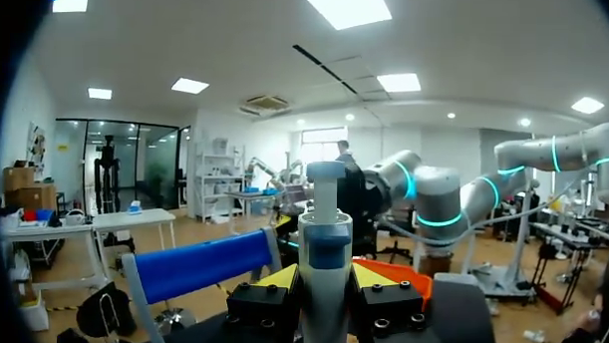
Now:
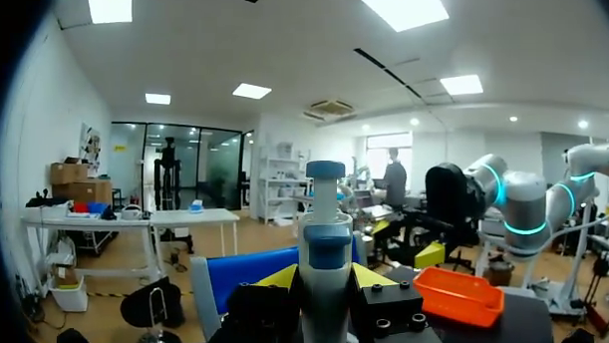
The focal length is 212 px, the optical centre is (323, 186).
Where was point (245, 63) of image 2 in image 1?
[185, 57]
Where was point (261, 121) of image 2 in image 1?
[198, 116]
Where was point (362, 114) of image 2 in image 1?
[297, 109]
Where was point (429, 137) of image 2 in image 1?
[364, 131]
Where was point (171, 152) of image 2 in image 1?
[111, 150]
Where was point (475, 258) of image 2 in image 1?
[413, 247]
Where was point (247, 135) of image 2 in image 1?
[184, 130]
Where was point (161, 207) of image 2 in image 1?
[103, 210]
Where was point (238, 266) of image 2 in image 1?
[159, 260]
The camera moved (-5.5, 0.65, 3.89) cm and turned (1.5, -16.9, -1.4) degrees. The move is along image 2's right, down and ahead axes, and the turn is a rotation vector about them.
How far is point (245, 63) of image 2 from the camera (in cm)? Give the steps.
In image 1: (185, 57)
Lens distortion: too large to triangulate
Estimated depth ≈ 240.6 cm
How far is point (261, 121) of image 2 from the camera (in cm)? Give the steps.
In image 1: (198, 116)
Lens distortion: too large to triangulate
Estimated depth ≈ 469.4 cm
